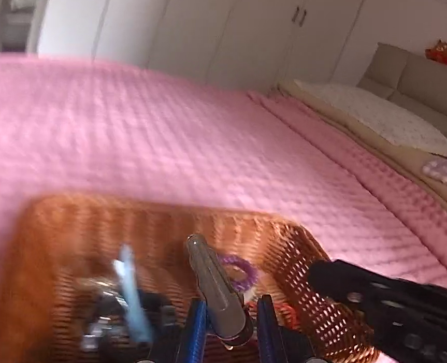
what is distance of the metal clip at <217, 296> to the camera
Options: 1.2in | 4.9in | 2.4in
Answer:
4.9in
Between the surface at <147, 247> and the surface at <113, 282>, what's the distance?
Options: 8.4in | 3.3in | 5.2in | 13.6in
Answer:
3.3in
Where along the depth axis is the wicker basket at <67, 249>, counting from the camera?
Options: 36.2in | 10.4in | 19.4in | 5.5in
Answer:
10.4in
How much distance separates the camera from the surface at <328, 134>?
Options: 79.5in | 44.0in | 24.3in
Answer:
44.0in
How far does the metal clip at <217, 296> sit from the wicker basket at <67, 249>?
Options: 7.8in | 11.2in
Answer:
7.8in
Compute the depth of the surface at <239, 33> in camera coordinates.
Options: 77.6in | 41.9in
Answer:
77.6in
